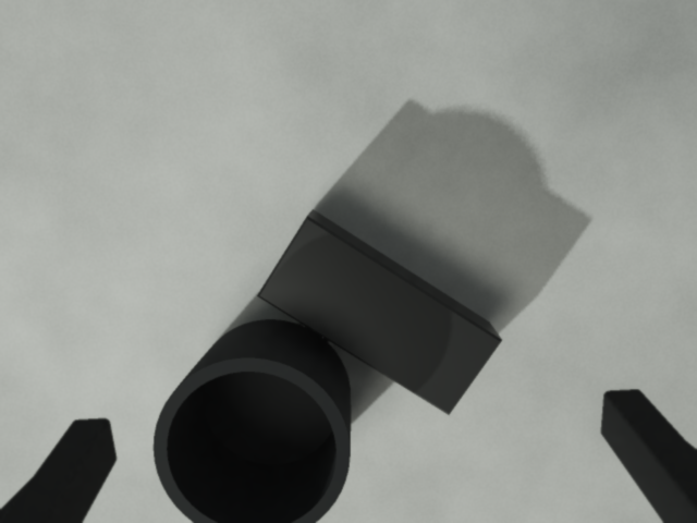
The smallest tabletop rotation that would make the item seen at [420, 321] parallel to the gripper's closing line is 36°.
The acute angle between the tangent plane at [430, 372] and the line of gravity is 90°.
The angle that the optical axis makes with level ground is 80°.
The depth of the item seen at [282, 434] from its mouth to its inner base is 3.8 cm.
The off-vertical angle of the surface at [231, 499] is 1°.
